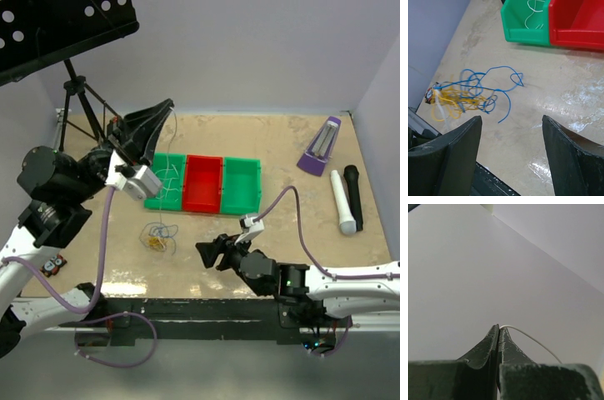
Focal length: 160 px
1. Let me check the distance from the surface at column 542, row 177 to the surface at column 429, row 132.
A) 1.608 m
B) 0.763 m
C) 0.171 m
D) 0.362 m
D
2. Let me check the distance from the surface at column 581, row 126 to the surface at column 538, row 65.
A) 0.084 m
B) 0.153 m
B
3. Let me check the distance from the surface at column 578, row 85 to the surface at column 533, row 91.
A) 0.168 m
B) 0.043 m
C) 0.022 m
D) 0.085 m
D
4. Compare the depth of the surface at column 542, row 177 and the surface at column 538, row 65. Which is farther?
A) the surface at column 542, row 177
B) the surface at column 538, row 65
B
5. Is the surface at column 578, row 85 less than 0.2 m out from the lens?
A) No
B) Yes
A
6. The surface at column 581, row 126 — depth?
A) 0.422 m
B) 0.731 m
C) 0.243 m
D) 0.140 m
C
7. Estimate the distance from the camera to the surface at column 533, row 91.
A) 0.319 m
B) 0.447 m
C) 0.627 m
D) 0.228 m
A
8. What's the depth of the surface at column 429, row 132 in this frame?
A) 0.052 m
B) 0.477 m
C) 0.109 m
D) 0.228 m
B
